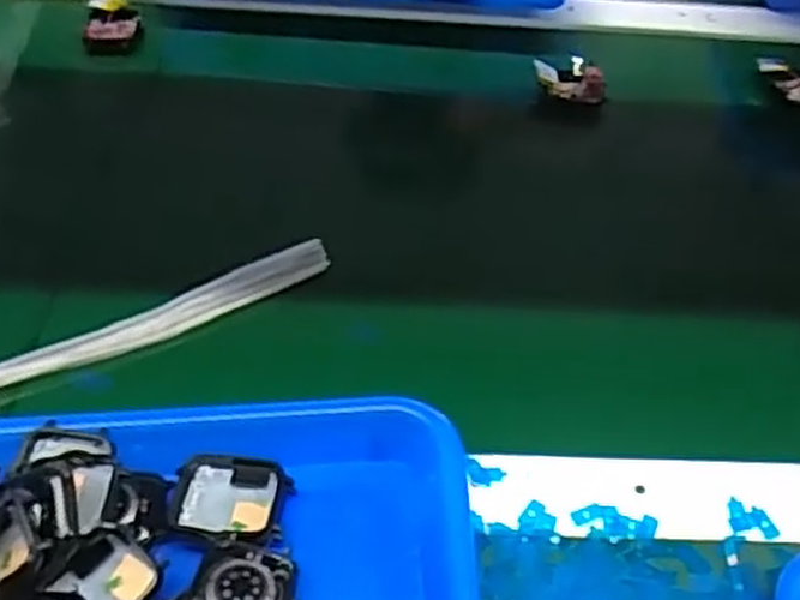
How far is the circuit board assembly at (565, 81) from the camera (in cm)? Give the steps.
Edge pixels: (535, 75), (605, 81)
Physical size: about 5.0 cm
Size in pixels = sqrt((605 - 535)^2 + (81 - 75)^2) = 70 px
Focal length: about 900 px
Depth = focal length * physical size / size in pixels = 900 * 5.0 / 70 = 64.3 cm
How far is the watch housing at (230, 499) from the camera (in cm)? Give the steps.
Edge pixels: (173, 490), (292, 490)
Physical size: about 5.1 cm
Size in pixels = 292 - 173 = 119 px
Depth = focal length * physical size / size in pixels = 900 * 5.1 / 119 = 38.6 cm
